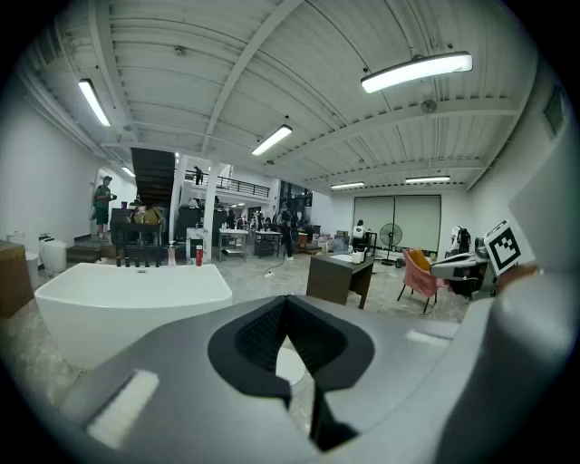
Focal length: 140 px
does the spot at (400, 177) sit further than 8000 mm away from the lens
No
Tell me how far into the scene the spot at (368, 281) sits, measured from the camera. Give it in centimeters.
Around 153.6 cm.
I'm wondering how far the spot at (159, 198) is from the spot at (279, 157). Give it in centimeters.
About 381.7 cm apart.
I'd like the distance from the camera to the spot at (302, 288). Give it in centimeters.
It's roughly 222.2 cm from the lens.
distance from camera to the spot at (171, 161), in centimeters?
That's 288.4 cm.
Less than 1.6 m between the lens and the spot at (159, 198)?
No
